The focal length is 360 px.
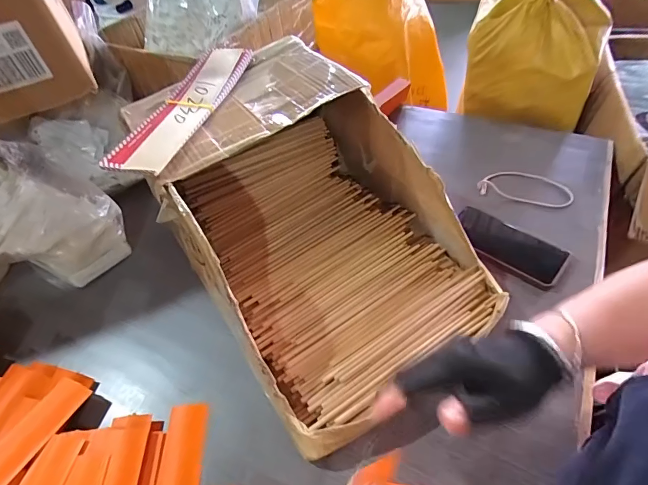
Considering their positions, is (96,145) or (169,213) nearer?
(169,213)

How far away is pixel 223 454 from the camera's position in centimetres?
40.1

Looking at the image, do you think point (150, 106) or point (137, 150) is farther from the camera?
point (150, 106)

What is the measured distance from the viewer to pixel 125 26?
763 millimetres

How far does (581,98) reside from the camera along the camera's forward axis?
0.760m

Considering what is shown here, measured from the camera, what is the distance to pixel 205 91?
496 millimetres

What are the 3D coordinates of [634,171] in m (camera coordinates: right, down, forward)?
(0.534, -0.123, 0.623)

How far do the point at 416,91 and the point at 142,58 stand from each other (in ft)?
2.483

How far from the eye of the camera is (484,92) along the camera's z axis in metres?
0.788

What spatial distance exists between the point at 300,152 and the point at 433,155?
0.295 meters

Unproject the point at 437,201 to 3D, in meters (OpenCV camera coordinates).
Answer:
(0.157, -0.057, 0.500)

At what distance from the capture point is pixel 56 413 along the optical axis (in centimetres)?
42.5

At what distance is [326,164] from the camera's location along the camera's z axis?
0.602 m

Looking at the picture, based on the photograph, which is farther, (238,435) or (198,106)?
(198,106)

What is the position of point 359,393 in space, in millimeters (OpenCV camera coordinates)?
(38, 164, 393)

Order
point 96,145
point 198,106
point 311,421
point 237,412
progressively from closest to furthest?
point 311,421 → point 237,412 → point 198,106 → point 96,145

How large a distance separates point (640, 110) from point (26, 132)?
1228 mm

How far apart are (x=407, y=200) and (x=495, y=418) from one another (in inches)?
13.28

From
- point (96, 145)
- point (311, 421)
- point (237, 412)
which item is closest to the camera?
point (311, 421)

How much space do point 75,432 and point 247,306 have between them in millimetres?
232

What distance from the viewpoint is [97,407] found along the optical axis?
460 mm

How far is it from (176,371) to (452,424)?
14.56 inches

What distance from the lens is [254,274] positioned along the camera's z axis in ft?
1.583
